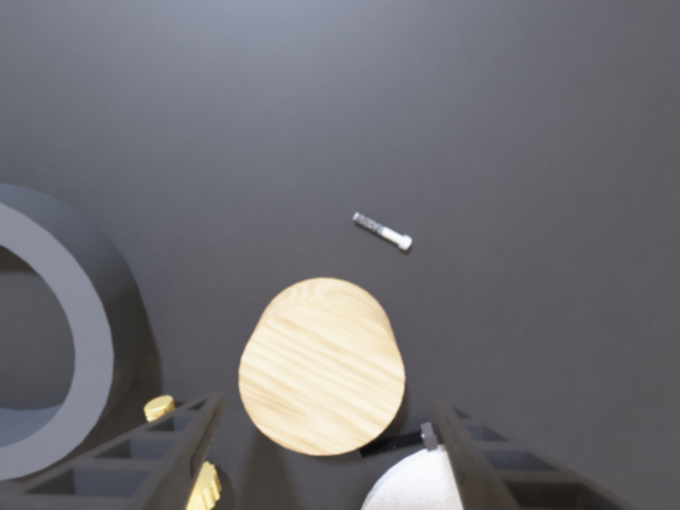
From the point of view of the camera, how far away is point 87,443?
172mm

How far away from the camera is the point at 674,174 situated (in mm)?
151

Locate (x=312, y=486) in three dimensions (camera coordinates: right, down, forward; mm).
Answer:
(-11, 94, 176)

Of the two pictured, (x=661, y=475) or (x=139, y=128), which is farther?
(x=661, y=475)

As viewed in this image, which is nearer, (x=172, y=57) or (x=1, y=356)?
(x=172, y=57)

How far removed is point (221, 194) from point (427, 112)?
0.252 feet

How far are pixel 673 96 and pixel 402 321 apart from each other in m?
0.120

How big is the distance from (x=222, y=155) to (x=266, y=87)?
0.027m

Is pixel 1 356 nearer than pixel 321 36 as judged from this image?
No

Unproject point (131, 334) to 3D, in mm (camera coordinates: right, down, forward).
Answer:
(-73, 28, 151)

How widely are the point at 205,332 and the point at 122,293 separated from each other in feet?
0.105

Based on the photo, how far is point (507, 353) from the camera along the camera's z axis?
0.540 feet

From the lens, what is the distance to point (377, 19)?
0.141 m

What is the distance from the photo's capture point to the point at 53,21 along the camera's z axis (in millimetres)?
141

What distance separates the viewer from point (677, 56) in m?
0.143

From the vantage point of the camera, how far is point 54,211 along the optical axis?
142mm

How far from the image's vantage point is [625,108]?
14.7 cm
